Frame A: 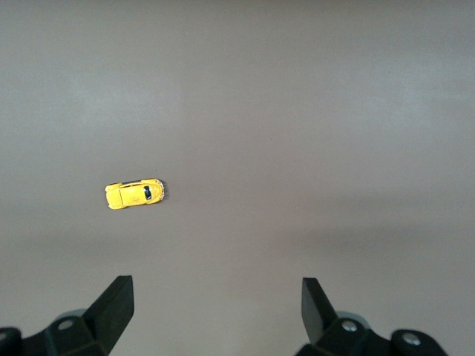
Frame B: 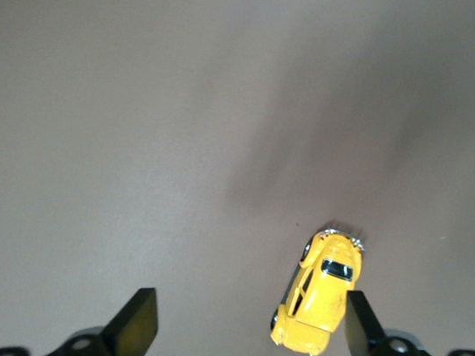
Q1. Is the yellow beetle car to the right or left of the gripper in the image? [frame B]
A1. right

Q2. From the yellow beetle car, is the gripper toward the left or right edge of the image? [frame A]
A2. right

